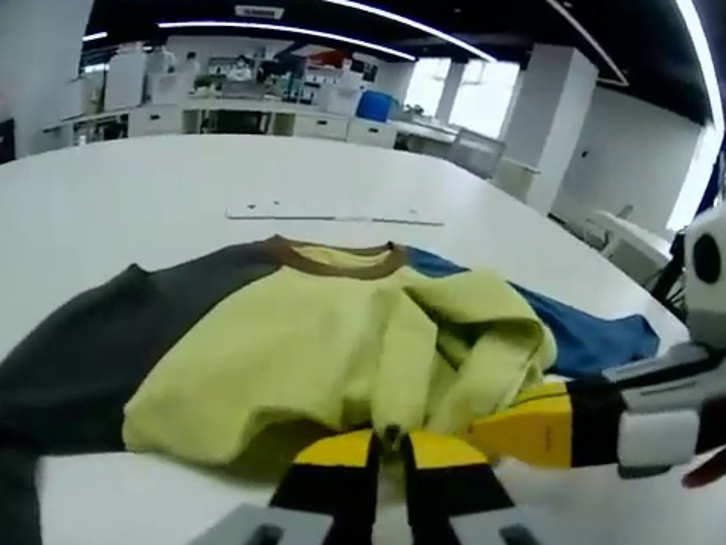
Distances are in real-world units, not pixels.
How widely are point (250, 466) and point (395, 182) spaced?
0.571 meters

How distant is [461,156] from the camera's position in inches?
99.52

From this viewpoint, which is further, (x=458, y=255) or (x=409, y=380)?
(x=458, y=255)

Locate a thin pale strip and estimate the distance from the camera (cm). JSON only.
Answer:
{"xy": [334, 217], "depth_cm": 39.5}

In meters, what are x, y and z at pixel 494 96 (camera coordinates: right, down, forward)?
(2.188, -3.083, 4.666)

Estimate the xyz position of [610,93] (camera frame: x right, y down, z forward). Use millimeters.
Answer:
(3633, -2849, 3258)

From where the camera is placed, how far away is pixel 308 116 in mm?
2043

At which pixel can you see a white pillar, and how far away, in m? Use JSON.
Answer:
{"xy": [554, 122], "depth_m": 3.236}

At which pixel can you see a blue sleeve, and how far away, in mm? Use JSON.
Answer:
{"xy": [587, 339], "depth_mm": 266}

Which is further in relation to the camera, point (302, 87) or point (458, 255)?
point (302, 87)

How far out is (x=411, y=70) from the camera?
594.3 centimetres

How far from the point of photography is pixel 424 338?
159mm

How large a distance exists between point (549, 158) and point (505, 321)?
171.39 inches

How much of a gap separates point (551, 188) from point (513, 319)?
4.581 m

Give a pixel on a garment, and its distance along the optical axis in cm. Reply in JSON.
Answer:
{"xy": [313, 361], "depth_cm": 13.9}

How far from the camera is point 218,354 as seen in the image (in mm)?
149

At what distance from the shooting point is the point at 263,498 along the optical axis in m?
0.112

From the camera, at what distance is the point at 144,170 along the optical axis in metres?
0.455

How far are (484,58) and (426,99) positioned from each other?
1532 millimetres

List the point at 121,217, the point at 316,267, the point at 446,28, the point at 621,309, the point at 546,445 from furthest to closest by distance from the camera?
1. the point at 446,28
2. the point at 621,309
3. the point at 121,217
4. the point at 316,267
5. the point at 546,445

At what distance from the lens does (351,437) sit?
10.5 cm

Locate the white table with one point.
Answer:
(113, 199)

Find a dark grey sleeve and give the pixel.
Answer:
(52, 382)
